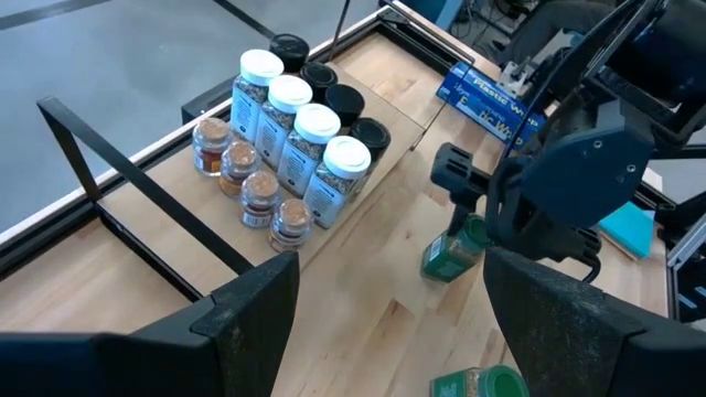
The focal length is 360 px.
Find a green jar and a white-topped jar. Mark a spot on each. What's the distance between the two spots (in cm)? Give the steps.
Green jar: pixel (452, 255), depth ≈ 42.0 cm
White-topped jar: pixel (260, 64), depth ≈ 37.6 cm
Offset across the image ≈ 29.8 cm
Depth offset = 42.0 - 37.6 = 4.4 cm
Distance = √(offset across the image² + depth offset²) = √(29.8² + 4.4²) = 30.1 cm
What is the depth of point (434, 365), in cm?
41.7
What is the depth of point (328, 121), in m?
0.36
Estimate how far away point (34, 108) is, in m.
1.36
